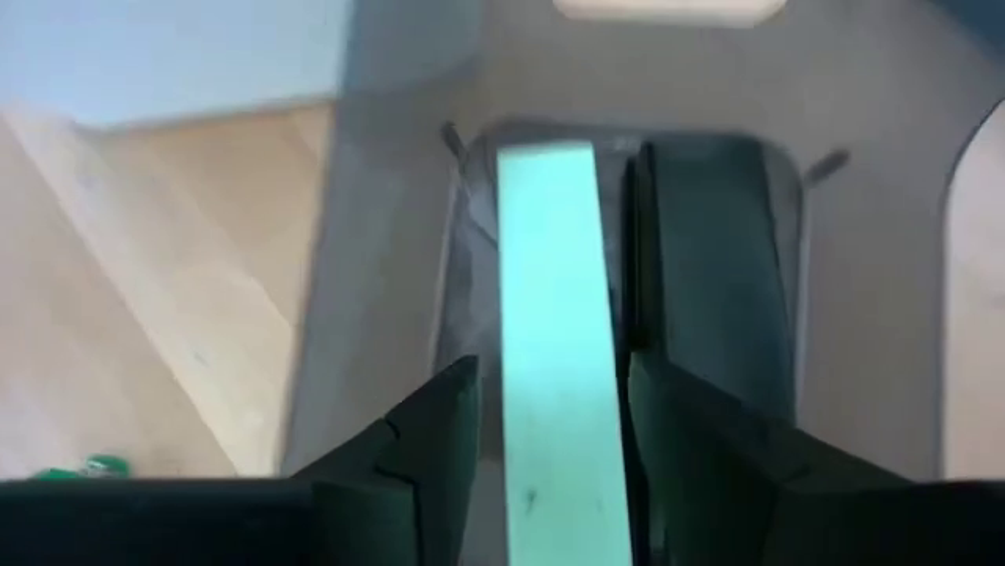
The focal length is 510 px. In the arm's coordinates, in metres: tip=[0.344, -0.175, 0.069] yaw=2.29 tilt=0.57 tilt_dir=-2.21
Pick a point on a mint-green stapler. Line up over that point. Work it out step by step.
Mint-green stapler: at (547, 346)
Where the gripper would land: (555, 373)
Offset right in the picture ≈ -0.001 m
Offset up in the picture ≈ 0.006 m
Picture right, in the arm's axes = (cos(yaw), sin(yaw)) = (cos(2.29), sin(2.29)) = (-0.659, 0.752)
Picture up, in the arm's axes = (-sin(yaw), cos(yaw)) = (-0.752, -0.659)
Move = offset right × picture right + offset up × picture up = -0.001 × (-0.659, 0.752) + 0.006 × (-0.752, -0.659) = (-0.004, -0.005) m
Target = tip + move = (0.344, -0.175) + (-0.004, -0.005) = (0.340, -0.180) m
Distance to move = √((-0.004)² + (-0.005)²) = 0.006 m
Lined up before moving (within 0.02 m)? 0.006 < 0.02, so yes
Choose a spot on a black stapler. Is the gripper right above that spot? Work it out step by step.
Black stapler: at (715, 268)
Where the gripper would land: (555, 373)
Offset right in the picture ≈ 0.039 m
Offset up in the picture ≈ 0.025 m
Picture right, in the arm's axes = (cos(yaw), sin(yaw)) = (cos(2.29), sin(2.29)) = (-0.659, 0.752)
Picture up, in the arm's axes = (-sin(yaw), cos(yaw)) = (-0.752, -0.659)
Move = offset right × picture right + offset up × picture up = 0.039 × (-0.659, 0.752) + 0.025 × (-0.752, -0.659) = (-0.045, 0.013) m
Target = tip + move = (0.344, -0.175) + (-0.045, 0.013) = (0.299, -0.162) m
Distance to move = √((-0.045)² + 0.013²) = 0.047 m
Lined up (within 0.02 m)? 0.047 ≥ 0.02, so no
